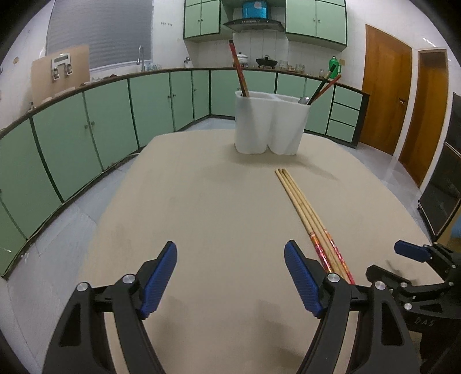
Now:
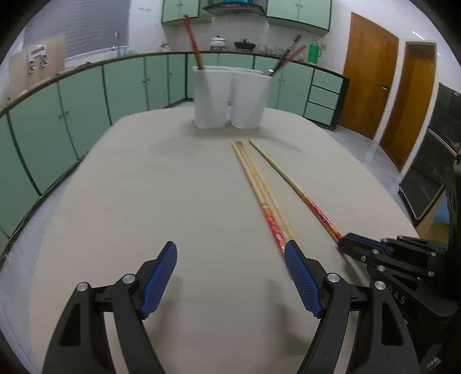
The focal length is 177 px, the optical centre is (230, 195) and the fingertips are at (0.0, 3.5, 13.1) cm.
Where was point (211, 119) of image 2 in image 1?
[253, 145]
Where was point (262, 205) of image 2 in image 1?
[310, 234]
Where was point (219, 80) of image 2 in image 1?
[263, 108]
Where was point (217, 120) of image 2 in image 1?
[259, 146]
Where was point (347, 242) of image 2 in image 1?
[376, 270]
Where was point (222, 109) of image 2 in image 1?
[264, 136]
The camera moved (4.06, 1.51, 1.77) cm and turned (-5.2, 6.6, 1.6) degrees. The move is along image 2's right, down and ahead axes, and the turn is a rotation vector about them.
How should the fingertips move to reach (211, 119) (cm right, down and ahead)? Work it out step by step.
Match in image 1: (253, 145)
Lens distortion: too large to triangulate
Depth by eye ≈ 32.0 cm
Right of the camera ≈ -3.6 cm
Down from the camera ≈ -14.9 cm
From the fingertips = (right, down, depth) − fingertips = (-3.6, -14.9, 32.0) − (0.0, 3.5, 13.1) = (-3.6, -18.4, 18.9) cm
Between the fingers? no
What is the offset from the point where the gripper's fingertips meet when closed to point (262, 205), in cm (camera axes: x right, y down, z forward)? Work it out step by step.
Match in image 1: (310, 234)
Lens distortion: too large to triangulate
Depth by eye ≈ 19.6 cm
Right of the camera = (x − centre x) × depth ÷ focal length = (262 − 230) × 19.6 ÷ 177 = 3.5 cm
Down from the camera = (y − centre y) × depth ÷ focal length = (205 − 195) × 19.6 ÷ 177 = 1.1 cm
From the fingertips = (right, down, depth) − fingertips = (3.5, 1.1, 19.6) − (0.0, 3.5, 13.1) = (3.5, -2.4, 6.5) cm
Between the fingers? no
